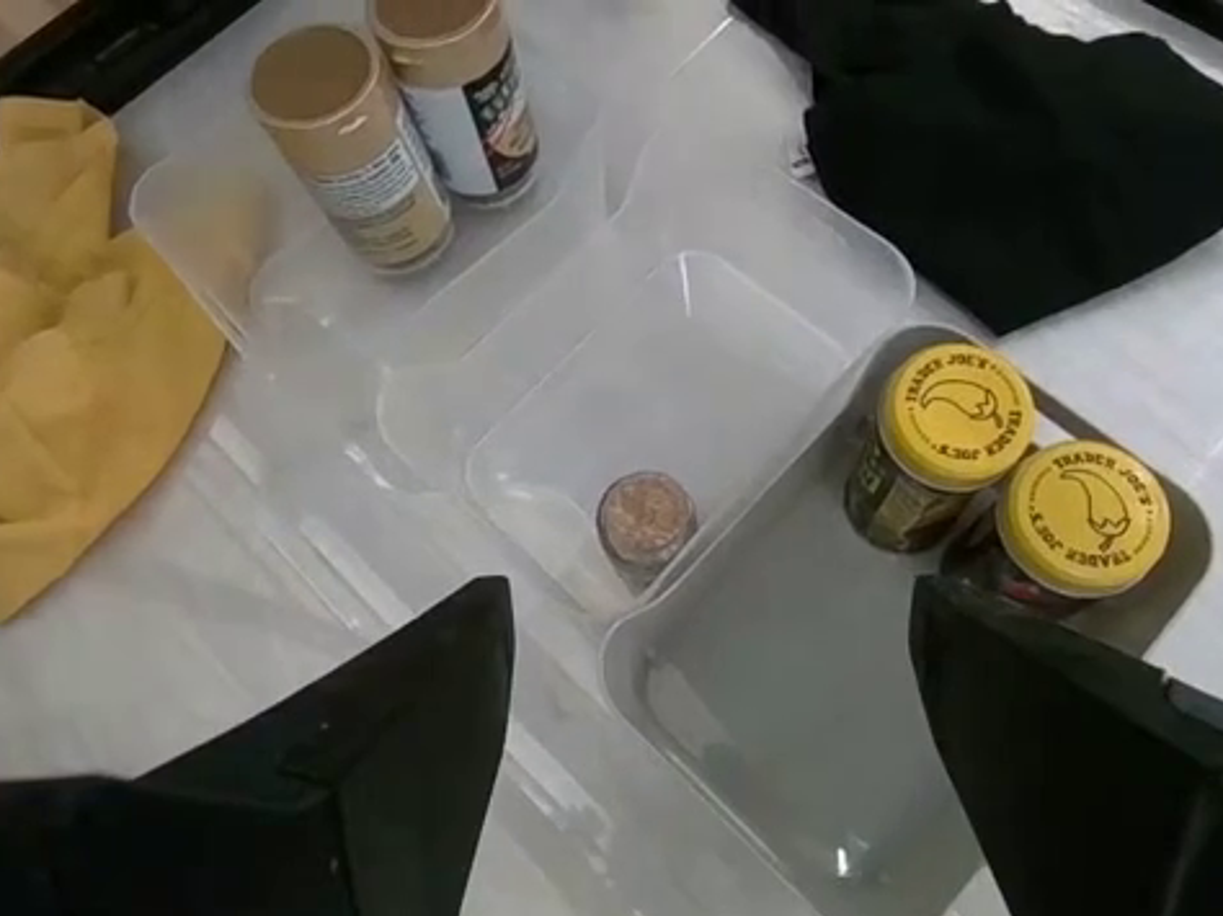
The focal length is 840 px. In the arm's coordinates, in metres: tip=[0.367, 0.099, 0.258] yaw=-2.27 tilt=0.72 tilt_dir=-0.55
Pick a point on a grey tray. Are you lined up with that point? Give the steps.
Grey tray: pixel (795, 697)
Going straight down, the gripper lands at: (750, 726)
Error right in the picture ≈ 0.019 m
Error up in the picture ≈ 0.011 m
Picture right, in the arm's axes = (cos(yaw), sin(yaw)) = (cos(-2.27), sin(-2.27)) = (-0.644, -0.765)
Picture up, in the arm's axes = (-sin(yaw), cos(yaw)) = (0.765, -0.644)
Move = error right × picture right + error up × picture up = 0.019 × (-0.644, -0.765) + 0.011 × (0.765, -0.644) = (-0.004, -0.022) m
Target = tip + move = (0.367, 0.099) + (-0.004, -0.022) = (0.363, 0.077) m
Distance to move = √((-0.004)² + (-0.022)²) = 0.022 m
Lined up (within 0.02 m)? 0.022 ≥ 0.02, so no
